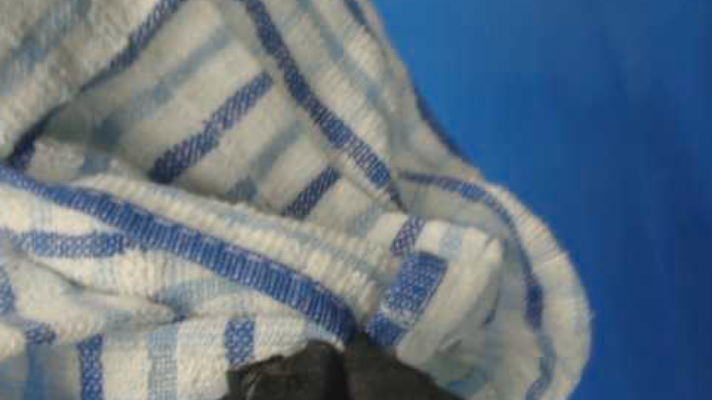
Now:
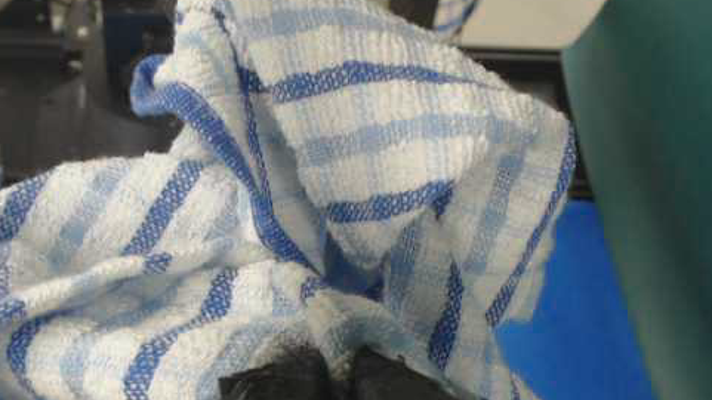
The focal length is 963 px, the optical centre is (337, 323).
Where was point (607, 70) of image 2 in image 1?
out of view
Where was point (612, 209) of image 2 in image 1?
out of view
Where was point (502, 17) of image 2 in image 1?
out of view
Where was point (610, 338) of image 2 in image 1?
out of view
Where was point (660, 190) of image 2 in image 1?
out of view
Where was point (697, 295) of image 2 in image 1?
out of view
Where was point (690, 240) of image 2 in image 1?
out of view
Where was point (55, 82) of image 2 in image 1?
out of view
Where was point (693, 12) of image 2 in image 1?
out of view
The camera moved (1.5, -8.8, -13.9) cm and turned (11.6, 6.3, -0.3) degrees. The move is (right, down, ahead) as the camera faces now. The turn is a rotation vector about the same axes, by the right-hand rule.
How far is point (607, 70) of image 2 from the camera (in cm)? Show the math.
In image 1: out of view, so can't triangulate
Estimated depth ≈ 74.7 cm
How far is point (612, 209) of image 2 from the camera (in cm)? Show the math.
In image 1: out of view, so can't triangulate
Estimated depth ≈ 73.8 cm
